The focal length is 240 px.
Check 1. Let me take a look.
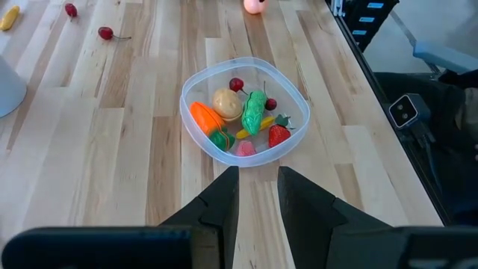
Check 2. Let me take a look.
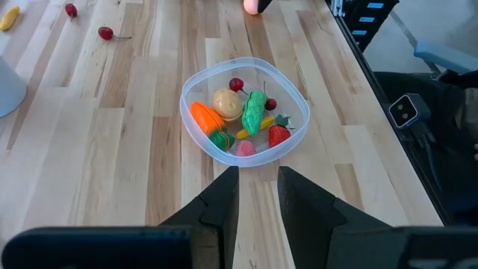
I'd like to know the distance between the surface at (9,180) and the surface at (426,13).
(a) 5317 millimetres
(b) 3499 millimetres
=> b
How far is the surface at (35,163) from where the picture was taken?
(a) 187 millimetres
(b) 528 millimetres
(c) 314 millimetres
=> c
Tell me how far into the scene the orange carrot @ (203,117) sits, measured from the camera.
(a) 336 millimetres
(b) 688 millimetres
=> a
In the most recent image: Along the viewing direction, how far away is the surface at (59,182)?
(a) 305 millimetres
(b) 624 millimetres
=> a
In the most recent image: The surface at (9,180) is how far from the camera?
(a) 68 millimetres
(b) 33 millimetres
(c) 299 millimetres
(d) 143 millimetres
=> c
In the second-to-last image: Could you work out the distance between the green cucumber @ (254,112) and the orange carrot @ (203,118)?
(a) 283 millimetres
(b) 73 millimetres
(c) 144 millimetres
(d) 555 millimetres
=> b
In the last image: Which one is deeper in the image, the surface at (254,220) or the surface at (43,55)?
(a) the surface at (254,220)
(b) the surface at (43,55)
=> b
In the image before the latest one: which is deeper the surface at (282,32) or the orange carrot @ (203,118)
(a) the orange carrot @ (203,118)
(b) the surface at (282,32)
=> b
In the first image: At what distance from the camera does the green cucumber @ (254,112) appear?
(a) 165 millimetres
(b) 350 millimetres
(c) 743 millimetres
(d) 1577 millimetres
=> b
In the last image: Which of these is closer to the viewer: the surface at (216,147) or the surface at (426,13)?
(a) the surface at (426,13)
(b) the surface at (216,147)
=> b
